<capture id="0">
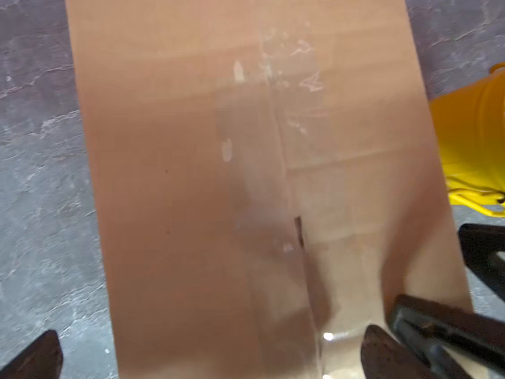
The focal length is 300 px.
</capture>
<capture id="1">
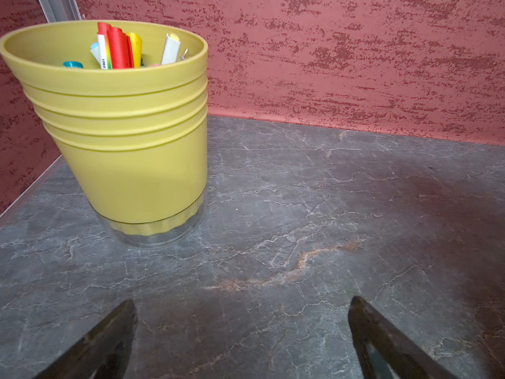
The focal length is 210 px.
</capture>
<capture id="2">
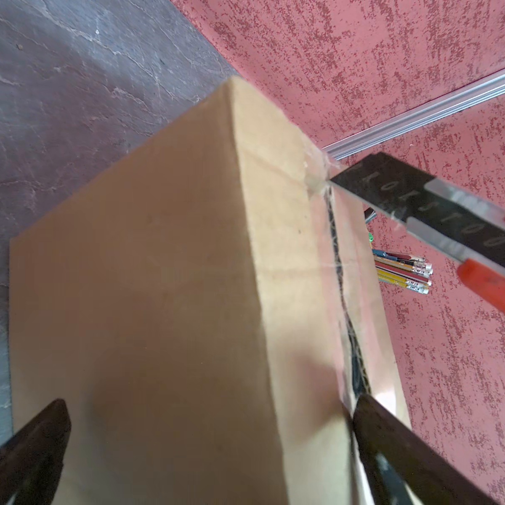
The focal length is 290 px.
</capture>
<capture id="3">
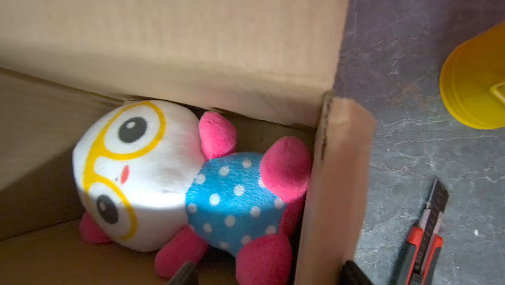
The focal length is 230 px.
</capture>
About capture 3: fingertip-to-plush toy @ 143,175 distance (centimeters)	11
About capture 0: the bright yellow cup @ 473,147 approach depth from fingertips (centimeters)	12
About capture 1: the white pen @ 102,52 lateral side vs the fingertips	left
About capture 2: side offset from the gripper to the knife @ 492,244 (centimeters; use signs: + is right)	+9
